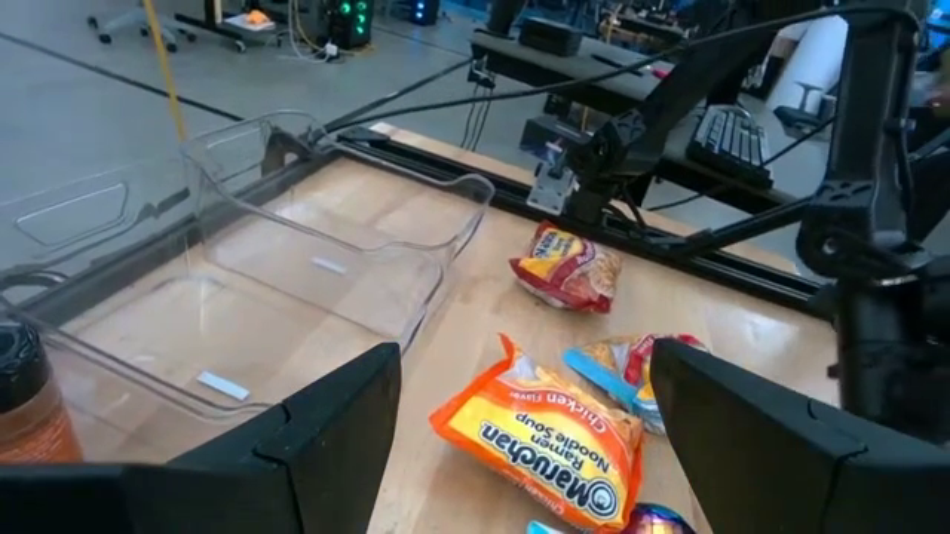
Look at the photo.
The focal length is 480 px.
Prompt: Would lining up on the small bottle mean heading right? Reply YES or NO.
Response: NO

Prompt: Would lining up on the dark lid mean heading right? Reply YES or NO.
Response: NO

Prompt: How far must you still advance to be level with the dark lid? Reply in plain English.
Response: The approach-axis offset between the TCP and the dark lid is 3.5 inches.

